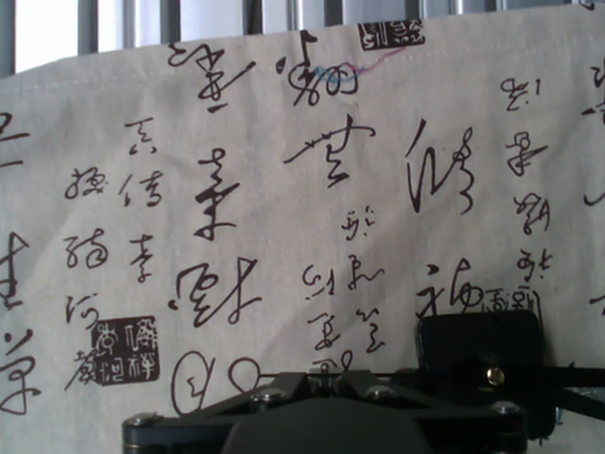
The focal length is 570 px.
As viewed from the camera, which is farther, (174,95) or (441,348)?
(174,95)

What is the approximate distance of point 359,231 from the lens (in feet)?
0.895

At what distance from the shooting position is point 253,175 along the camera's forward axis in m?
0.275

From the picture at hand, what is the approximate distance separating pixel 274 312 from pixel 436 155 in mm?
109

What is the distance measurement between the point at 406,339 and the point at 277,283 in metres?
0.067

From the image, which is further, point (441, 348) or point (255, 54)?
point (255, 54)

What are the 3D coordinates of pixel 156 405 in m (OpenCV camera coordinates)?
(-0.067, 0.083, 0.271)

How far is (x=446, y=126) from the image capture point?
27.5 cm

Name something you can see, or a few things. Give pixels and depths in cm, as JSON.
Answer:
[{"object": "clock", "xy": [482, 361], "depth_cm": 24.1}]

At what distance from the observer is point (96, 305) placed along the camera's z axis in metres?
0.274

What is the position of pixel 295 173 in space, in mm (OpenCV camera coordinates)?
(-3, -26, 275)

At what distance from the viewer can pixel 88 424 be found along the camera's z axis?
0.272m

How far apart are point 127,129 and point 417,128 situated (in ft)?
0.456

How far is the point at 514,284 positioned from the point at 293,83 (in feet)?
0.474

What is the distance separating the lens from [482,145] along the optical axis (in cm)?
27.5

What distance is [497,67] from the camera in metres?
0.275

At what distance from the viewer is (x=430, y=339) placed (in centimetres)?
25.2
